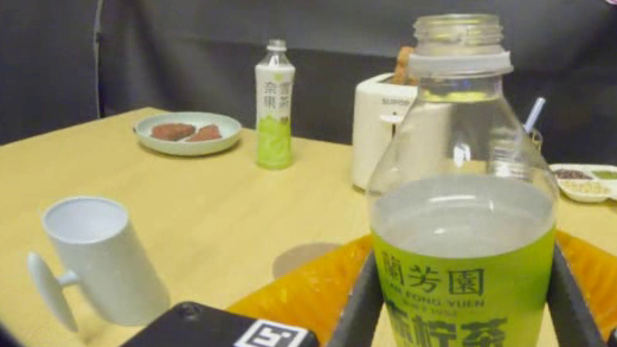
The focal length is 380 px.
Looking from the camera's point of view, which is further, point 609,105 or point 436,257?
point 609,105

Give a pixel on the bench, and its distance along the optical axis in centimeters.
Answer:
(232, 217), 45.9 centimeters

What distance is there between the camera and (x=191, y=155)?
663 millimetres

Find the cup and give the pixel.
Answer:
(101, 258)

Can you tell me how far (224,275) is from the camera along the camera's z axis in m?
0.342

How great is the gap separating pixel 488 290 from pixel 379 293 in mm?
44

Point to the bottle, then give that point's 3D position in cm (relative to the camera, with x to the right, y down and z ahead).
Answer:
[462, 243], at (4.1, 2.4, 10.1)

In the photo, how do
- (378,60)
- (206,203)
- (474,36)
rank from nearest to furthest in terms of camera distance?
(474,36) < (206,203) < (378,60)

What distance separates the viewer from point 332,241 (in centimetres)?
41.6

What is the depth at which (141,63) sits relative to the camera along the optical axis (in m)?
0.947

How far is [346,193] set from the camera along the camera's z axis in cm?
55.7

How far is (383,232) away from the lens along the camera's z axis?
118 millimetres

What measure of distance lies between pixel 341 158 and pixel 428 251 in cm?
61.9

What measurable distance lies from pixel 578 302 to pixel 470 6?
737 mm

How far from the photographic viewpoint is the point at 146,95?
97.2cm

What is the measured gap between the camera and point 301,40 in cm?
77.7

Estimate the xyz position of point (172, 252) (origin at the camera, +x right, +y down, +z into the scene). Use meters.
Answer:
(-0.148, 0.099, 0.367)

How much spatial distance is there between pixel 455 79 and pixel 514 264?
67 mm

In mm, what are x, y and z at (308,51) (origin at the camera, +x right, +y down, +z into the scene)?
(-9, -289, 778)

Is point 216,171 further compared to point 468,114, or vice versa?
point 216,171
